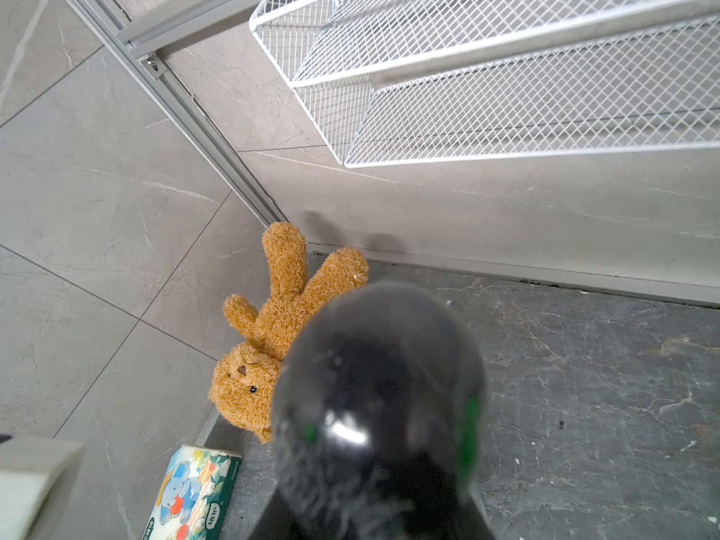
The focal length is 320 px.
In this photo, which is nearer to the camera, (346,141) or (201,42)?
(346,141)

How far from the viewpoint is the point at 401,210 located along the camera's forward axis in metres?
0.511

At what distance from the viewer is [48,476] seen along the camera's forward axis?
96 millimetres

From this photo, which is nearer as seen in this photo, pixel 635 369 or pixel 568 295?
pixel 635 369

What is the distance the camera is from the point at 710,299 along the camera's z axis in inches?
14.37

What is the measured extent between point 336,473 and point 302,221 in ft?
2.106

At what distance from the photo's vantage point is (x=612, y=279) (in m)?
0.421

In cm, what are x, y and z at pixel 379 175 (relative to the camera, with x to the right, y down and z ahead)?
(3.0, -13.1, 47.2)

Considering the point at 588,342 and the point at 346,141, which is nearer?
the point at 346,141

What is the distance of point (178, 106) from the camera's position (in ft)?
1.675

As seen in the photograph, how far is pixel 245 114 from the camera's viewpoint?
0.496m

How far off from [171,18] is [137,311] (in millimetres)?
381

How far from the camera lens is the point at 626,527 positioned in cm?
29.8

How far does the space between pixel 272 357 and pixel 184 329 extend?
196mm

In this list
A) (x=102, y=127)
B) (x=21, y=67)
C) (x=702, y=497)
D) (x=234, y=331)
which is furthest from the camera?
(x=234, y=331)

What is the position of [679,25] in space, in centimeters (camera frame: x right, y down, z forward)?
(22.2, -15.8, 21.1)

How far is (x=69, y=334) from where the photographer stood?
449mm

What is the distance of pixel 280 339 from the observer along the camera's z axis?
0.500 meters

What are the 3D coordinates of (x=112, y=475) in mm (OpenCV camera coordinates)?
(-381, 297, 510)

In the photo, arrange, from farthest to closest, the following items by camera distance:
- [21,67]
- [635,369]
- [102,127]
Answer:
[102,127], [21,67], [635,369]

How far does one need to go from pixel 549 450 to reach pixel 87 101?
2.316 ft

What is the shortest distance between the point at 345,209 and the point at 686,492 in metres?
0.535

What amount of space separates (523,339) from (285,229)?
15.45 inches
